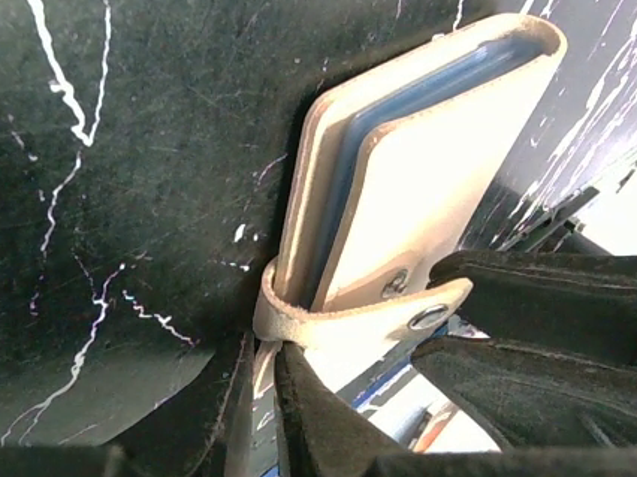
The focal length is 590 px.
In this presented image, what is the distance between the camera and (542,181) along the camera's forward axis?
13.14 inches

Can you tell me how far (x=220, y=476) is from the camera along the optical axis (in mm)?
76

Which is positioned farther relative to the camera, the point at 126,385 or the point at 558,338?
the point at 558,338

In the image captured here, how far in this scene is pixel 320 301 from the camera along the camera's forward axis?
12.9 centimetres

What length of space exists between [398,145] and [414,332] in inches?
2.41

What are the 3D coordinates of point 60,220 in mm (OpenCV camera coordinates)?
(-35, -2, 76)

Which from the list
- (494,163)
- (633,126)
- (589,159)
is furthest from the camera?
(633,126)

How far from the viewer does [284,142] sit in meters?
0.108

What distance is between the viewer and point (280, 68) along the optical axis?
9.4 centimetres

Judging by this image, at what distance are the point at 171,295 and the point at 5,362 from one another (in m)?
0.033

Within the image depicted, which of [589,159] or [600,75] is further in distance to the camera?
[589,159]

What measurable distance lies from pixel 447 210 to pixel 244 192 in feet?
0.197

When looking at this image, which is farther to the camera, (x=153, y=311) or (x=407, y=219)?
(x=407, y=219)

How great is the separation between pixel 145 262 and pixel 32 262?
0.022 meters

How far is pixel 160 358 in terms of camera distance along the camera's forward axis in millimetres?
121

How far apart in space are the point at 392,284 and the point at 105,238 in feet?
0.280

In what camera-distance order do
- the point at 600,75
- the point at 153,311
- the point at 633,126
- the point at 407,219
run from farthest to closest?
the point at 633,126
the point at 600,75
the point at 407,219
the point at 153,311

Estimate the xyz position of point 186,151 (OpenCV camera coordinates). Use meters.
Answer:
(-0.020, -0.013, 0.088)

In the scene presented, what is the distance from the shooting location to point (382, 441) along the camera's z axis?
0.081 meters

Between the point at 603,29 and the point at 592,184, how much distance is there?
336 mm

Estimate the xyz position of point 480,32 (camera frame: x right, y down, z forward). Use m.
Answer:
(0.035, -0.045, 0.135)

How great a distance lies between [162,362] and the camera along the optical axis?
123 millimetres

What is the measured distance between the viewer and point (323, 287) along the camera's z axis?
0.126 meters
